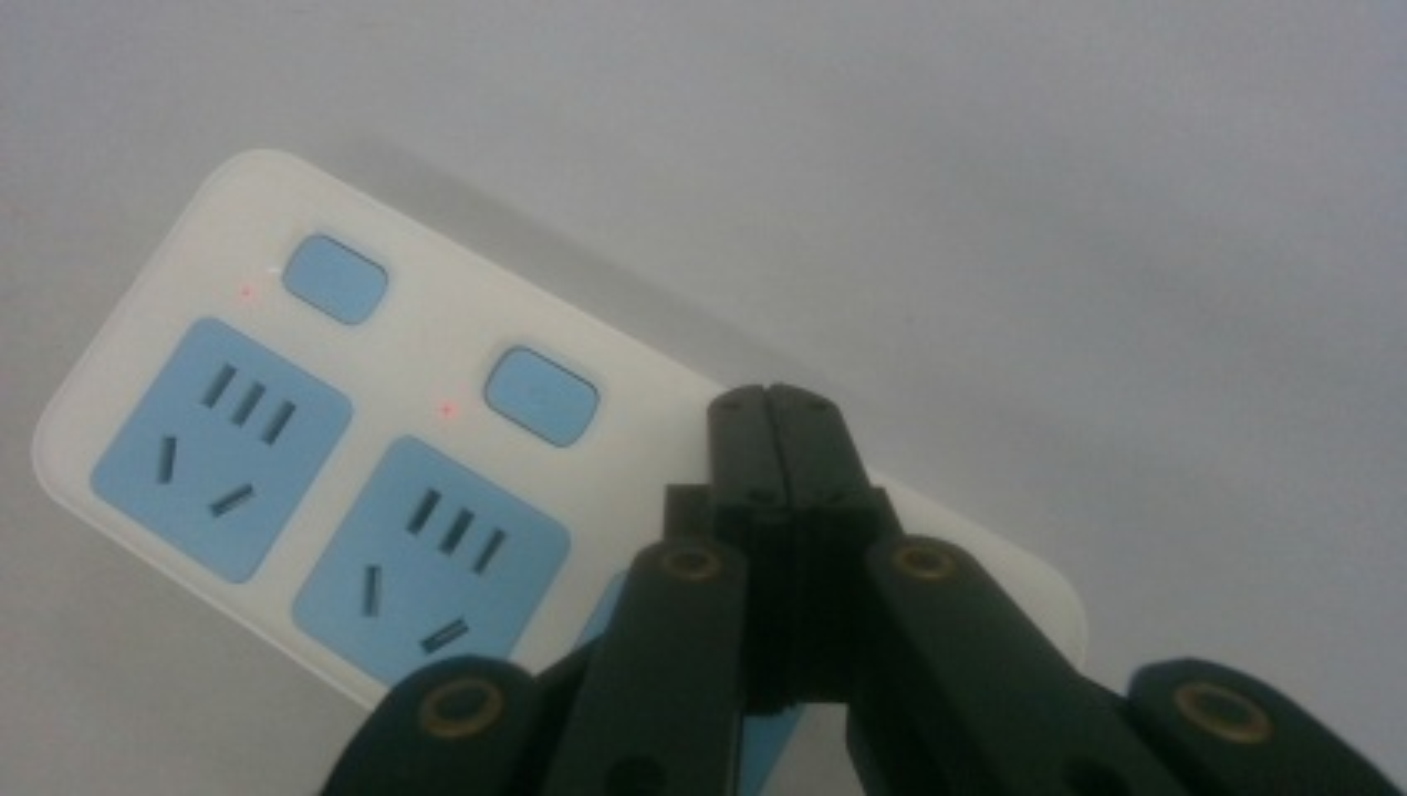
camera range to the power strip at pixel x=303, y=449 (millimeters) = 117
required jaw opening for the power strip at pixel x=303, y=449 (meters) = 0.07
